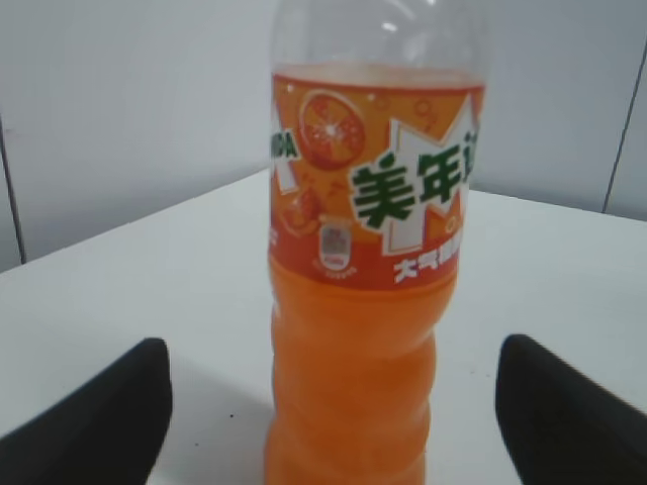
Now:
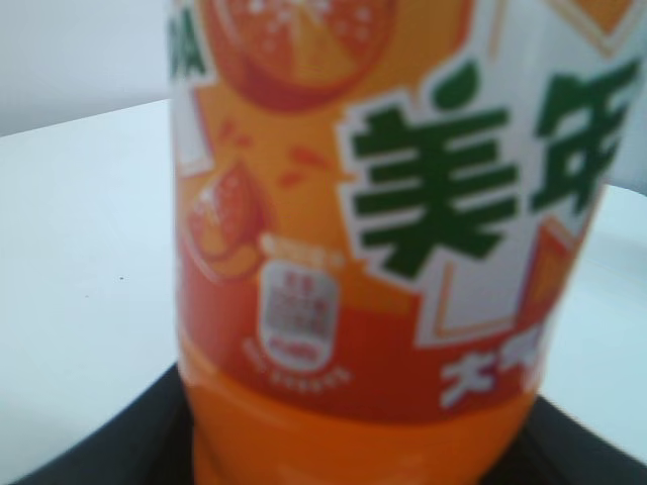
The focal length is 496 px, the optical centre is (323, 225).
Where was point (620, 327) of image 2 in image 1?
out of view
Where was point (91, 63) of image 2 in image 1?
[195, 153]
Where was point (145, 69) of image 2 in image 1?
[244, 152]
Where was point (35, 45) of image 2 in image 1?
[145, 145]
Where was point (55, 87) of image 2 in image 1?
[163, 180]
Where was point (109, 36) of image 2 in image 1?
[211, 127]
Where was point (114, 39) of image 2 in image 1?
[216, 129]
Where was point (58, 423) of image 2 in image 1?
out of view
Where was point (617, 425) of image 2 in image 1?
out of view
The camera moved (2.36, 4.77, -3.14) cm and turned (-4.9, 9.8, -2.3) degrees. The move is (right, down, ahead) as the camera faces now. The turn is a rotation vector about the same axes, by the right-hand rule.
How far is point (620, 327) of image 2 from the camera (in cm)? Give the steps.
Same point in image 1: out of view, so can't triangulate
Depth ≈ 35.4 cm
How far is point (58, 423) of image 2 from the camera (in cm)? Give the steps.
Same point in image 1: out of view, so can't triangulate
Depth ≈ 21.6 cm
